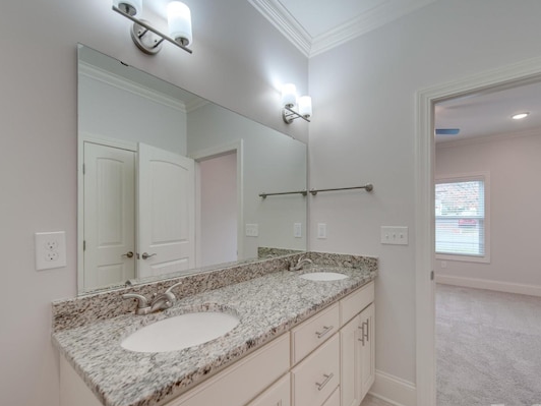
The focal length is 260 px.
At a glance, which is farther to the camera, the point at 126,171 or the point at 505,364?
the point at 505,364

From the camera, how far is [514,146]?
163 inches

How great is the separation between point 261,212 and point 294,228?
1.24 feet

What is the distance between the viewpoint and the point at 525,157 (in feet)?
13.3

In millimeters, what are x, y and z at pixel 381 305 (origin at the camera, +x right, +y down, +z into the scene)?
(788, 734, 1802)

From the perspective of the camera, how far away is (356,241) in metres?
1.94

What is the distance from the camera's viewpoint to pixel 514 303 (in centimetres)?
358

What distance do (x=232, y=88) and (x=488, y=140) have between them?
15.3 feet

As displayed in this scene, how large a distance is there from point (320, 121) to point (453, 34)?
0.95 meters

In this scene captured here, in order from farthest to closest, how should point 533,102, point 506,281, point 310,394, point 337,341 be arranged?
point 506,281 > point 533,102 > point 337,341 > point 310,394

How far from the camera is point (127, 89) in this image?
116cm

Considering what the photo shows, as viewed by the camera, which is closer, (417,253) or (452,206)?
(417,253)

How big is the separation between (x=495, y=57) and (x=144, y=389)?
220 centimetres

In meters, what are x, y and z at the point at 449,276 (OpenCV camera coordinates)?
(3.24, 1.34, 4.63)

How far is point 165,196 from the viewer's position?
132cm

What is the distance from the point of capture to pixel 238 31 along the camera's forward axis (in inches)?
66.1

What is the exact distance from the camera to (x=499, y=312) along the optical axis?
3264 millimetres

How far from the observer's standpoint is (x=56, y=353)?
2.83 feet

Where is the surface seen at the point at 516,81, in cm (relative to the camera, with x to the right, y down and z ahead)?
(134, -65, 147)

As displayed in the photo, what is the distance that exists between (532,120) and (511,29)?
317cm

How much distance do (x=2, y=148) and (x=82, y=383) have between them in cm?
75

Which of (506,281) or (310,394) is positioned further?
(506,281)

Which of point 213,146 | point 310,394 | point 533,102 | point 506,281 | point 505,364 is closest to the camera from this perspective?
point 310,394
